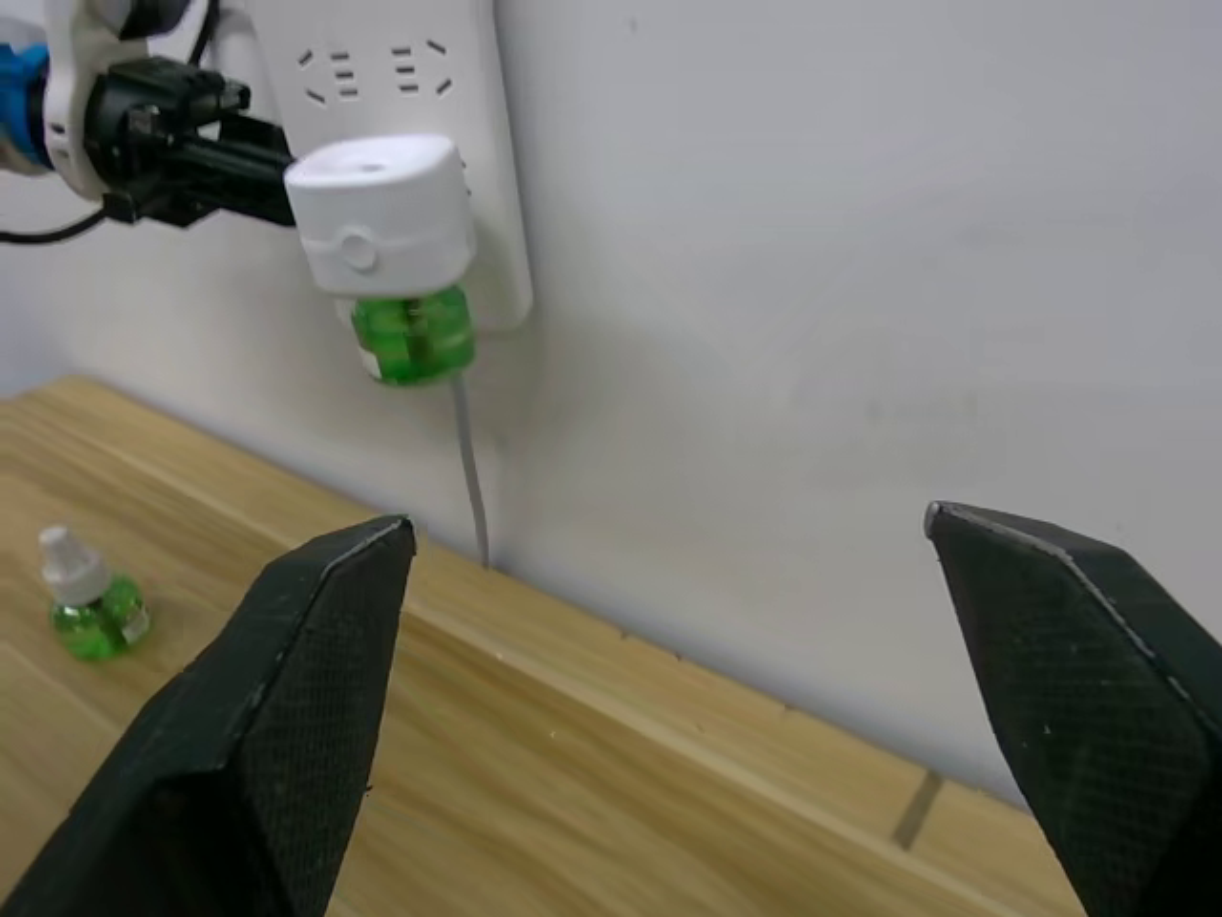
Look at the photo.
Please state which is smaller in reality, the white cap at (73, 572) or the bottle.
The white cap.
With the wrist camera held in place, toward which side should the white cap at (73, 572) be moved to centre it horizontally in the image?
Right.
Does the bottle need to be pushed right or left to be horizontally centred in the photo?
Right.
